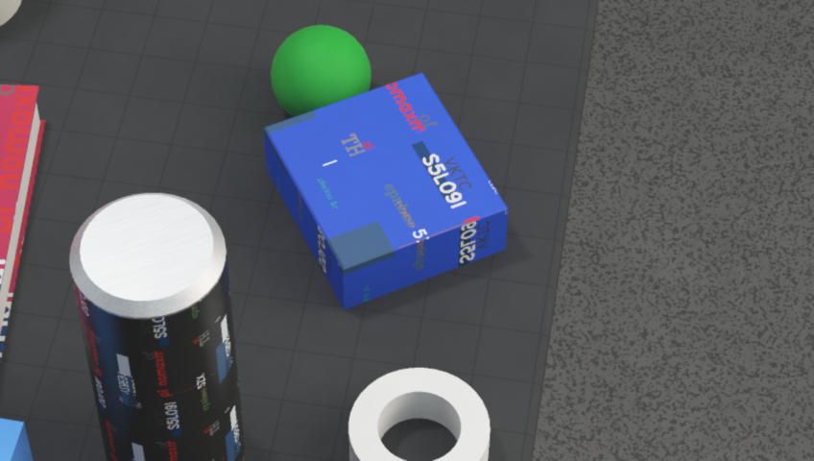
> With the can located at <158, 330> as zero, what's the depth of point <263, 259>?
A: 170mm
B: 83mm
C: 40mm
A: 170mm
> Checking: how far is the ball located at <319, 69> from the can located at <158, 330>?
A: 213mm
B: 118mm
A: 213mm
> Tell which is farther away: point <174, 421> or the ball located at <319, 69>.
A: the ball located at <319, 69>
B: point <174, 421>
A: the ball located at <319, 69>
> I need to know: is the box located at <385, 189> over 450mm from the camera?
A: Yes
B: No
A: Yes
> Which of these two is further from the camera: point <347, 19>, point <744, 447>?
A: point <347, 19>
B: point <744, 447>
B: point <744, 447>
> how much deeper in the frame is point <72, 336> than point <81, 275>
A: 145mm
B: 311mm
A: 145mm
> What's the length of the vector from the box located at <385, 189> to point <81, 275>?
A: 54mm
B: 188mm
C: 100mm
B: 188mm
